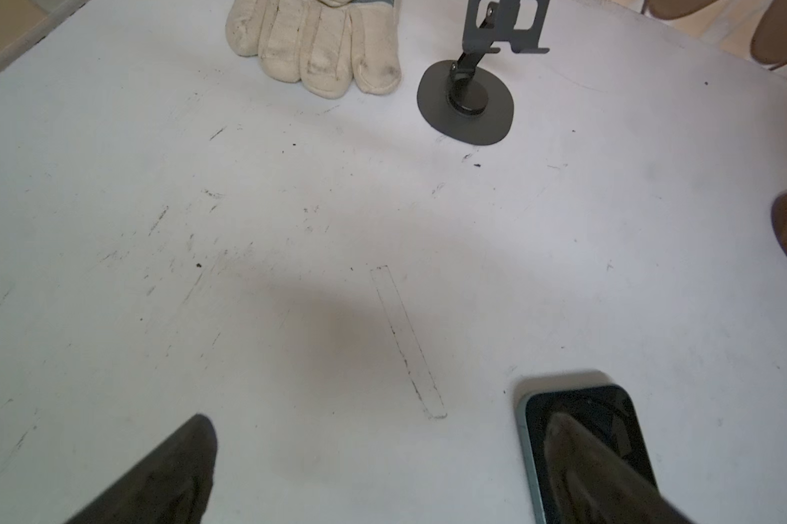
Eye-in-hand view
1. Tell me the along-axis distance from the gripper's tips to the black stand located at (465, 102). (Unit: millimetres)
228 millimetres
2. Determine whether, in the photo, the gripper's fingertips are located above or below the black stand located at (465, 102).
Below
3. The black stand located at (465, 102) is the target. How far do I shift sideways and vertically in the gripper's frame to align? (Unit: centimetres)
Right 6.8 centimetres; up 6.1 centimetres
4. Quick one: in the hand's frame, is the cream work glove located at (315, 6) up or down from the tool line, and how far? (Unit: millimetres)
Up 126 millimetres
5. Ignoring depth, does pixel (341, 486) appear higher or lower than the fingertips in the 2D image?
Lower
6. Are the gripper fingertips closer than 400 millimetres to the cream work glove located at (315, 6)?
Yes
